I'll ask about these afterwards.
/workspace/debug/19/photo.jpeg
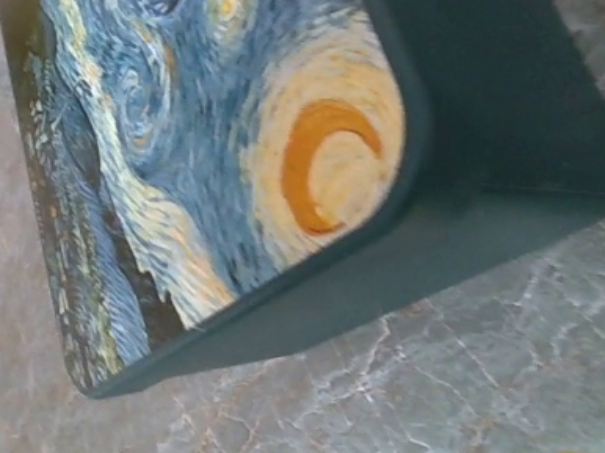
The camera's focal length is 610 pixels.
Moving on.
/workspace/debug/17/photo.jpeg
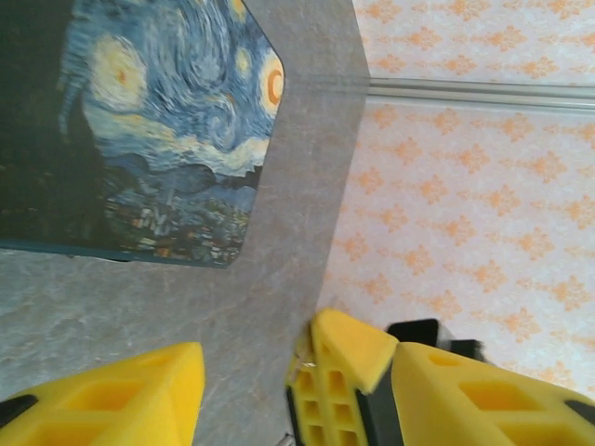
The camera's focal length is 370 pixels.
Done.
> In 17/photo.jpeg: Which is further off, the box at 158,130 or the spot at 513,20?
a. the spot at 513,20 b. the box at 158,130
a
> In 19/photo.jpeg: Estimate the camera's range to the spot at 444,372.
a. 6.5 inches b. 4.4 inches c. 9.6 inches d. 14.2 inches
a
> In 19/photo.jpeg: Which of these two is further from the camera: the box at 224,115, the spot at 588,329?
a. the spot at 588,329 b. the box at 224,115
a
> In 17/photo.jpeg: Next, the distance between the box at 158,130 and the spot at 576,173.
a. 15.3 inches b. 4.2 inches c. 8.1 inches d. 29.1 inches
d
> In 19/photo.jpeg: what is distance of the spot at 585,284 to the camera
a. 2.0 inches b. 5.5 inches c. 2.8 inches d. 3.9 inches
b
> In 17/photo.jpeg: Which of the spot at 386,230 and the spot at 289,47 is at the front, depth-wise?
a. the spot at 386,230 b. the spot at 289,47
b
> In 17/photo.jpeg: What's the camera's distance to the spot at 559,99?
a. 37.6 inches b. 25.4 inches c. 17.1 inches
b
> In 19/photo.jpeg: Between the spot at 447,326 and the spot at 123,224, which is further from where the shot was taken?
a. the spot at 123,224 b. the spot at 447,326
b
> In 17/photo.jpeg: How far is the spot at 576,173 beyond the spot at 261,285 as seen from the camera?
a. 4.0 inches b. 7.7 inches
b
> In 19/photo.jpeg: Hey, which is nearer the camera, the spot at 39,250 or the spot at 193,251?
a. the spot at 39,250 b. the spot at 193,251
b
